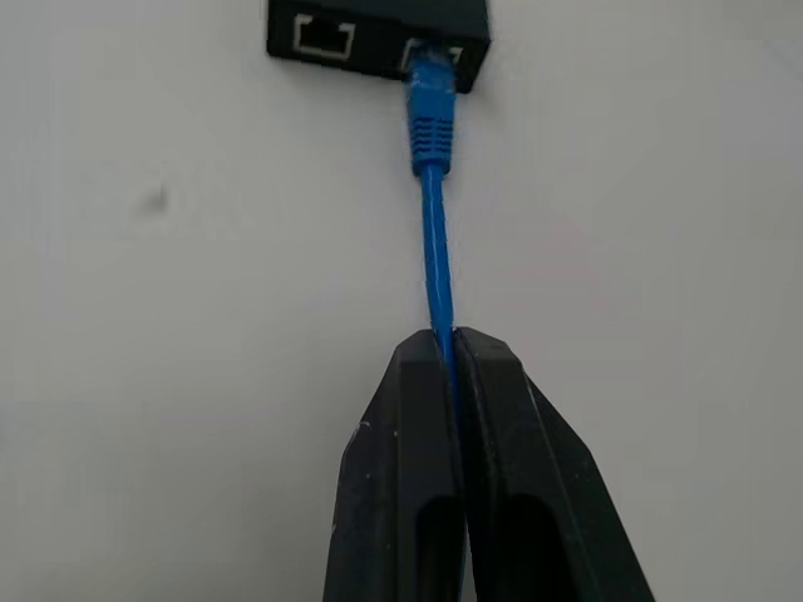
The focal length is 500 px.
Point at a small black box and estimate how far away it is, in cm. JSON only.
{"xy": [366, 36], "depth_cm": 12.4}
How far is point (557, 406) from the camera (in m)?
0.111
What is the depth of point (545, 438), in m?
0.066
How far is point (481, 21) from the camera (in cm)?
12.9
